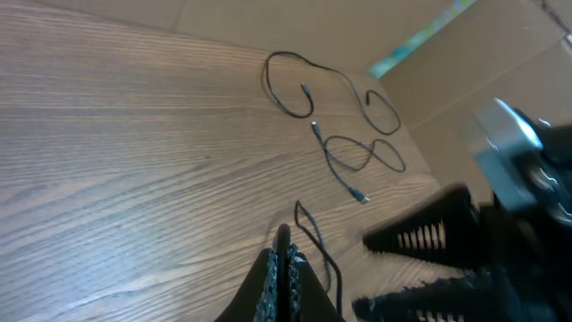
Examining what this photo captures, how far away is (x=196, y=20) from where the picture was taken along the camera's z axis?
1.651ft

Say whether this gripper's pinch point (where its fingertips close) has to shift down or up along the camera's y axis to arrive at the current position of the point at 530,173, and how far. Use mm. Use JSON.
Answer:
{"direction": "up", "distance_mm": 29}

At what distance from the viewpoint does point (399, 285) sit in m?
0.56

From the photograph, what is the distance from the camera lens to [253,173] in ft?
1.53

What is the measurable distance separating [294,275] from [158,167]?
34.0 centimetres

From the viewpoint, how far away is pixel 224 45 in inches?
22.61

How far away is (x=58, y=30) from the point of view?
375 millimetres

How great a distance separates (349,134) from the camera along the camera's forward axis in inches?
27.94

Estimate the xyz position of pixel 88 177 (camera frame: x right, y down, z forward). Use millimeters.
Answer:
(-218, 18, 317)

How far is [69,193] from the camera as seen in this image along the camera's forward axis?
0.30 meters

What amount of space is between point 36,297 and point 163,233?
11.9 cm

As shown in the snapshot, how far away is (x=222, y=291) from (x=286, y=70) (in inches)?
19.47

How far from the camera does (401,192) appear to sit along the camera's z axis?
73.7 cm

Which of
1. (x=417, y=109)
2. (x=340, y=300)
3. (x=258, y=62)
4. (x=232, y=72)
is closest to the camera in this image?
(x=340, y=300)

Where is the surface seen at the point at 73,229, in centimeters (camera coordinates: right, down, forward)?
(-21.2, 6.8, 28.7)

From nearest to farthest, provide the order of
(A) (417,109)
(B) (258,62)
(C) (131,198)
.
(C) (131,198) < (B) (258,62) < (A) (417,109)

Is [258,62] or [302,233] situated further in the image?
[258,62]

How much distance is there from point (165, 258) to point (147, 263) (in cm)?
2.0

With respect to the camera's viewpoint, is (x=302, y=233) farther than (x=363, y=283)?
No

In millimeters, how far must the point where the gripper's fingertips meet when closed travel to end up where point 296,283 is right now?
25

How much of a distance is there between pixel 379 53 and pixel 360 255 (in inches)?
25.21

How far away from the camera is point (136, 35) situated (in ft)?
1.48

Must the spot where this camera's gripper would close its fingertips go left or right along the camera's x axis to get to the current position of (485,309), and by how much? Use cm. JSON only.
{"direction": "right", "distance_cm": 9.0}

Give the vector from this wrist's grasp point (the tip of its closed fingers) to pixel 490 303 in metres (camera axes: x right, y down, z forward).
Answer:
(0.091, 0.029, 0.032)

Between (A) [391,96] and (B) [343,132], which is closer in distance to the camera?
(B) [343,132]

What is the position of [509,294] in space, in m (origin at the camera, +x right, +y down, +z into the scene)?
(0.098, 0.059, 0.127)

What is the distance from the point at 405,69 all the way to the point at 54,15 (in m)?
0.92
